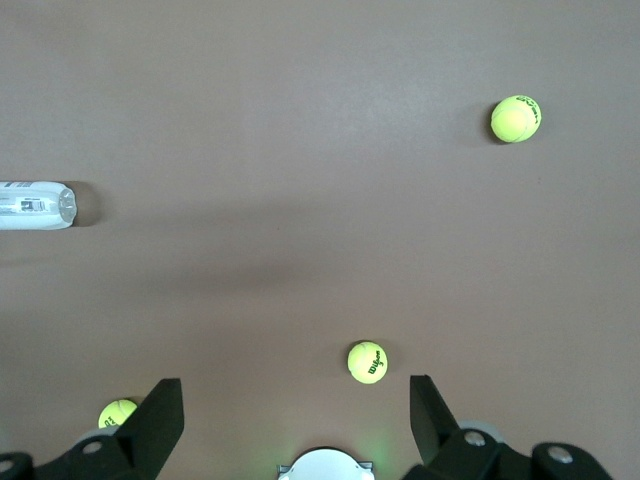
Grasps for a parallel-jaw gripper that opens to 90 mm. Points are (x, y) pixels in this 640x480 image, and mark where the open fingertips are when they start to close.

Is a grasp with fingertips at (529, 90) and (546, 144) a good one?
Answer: No

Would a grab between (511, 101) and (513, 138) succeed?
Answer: No

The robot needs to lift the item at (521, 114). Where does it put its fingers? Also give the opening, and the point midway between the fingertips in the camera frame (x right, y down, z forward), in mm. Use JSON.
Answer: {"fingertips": [[512, 89], [512, 148]], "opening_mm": 86, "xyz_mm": [286, -184, 579]}

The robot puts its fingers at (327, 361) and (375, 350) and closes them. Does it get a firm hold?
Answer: No

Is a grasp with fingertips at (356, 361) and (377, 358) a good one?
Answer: No

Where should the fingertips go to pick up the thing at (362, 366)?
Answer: [[342, 364], [391, 355]]

